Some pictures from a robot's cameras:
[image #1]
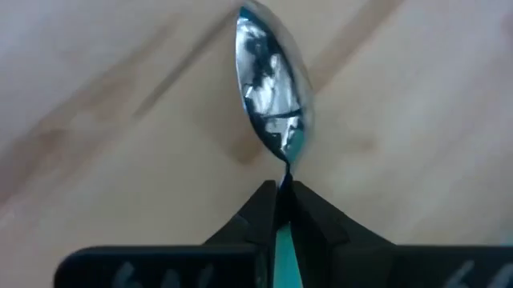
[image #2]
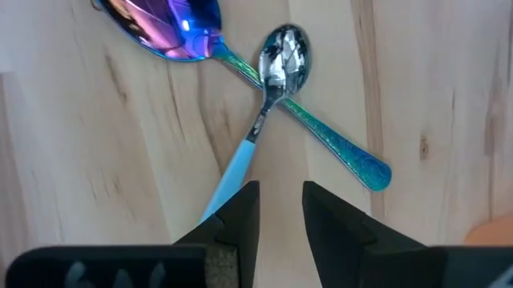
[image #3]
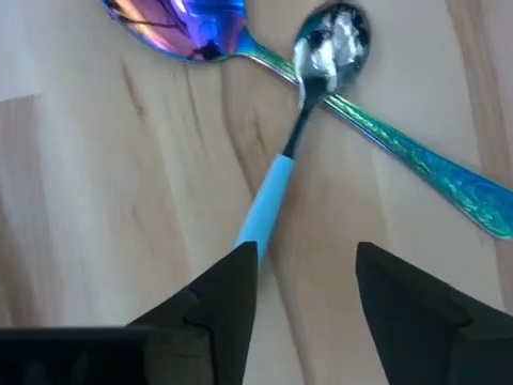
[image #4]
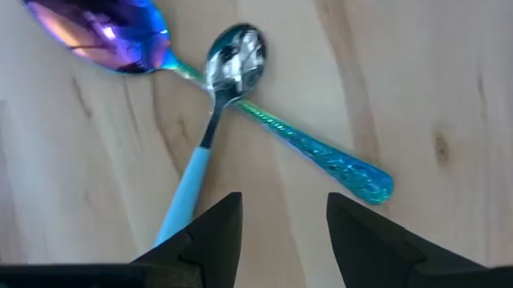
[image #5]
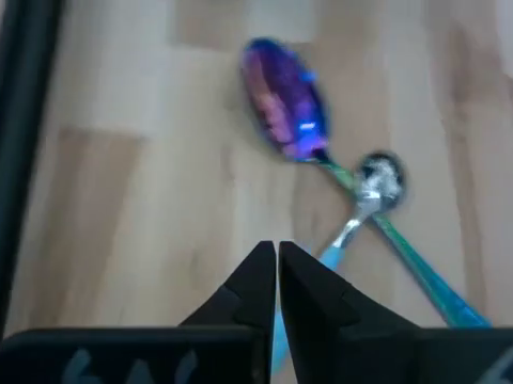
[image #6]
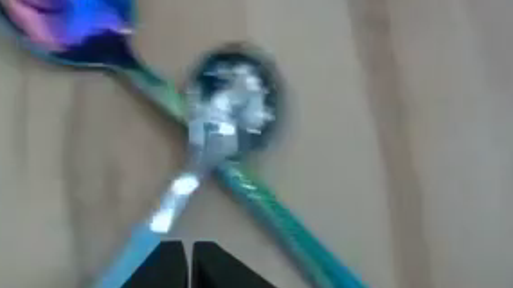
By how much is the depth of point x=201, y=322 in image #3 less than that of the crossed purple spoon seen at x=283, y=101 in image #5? 10.7 cm
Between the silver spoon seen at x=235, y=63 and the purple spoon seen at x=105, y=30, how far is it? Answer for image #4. 6.1 cm
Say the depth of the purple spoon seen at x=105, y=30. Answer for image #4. 13.3 cm
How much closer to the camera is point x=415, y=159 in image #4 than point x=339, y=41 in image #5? 4.9 cm
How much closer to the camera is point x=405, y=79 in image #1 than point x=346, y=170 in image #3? 3.3 cm
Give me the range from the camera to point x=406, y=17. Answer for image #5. 22.2 cm
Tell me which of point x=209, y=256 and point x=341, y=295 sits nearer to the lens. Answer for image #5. point x=341, y=295
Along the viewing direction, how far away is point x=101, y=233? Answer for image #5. 15.7 cm
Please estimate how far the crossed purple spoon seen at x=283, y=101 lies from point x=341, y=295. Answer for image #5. 11.7 cm
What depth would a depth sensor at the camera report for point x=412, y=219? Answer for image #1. 12.3 cm
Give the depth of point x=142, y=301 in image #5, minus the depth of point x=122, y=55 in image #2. 3.5 cm
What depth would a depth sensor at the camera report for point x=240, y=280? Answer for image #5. 7.7 cm
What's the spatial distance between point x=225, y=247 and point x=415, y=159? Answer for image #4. 12.9 cm
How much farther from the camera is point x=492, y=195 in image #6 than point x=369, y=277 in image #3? 12.0 cm
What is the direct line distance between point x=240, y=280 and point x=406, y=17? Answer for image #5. 21.9 cm
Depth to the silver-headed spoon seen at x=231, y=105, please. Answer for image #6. 17.1 cm
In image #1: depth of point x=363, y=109 10.8 cm
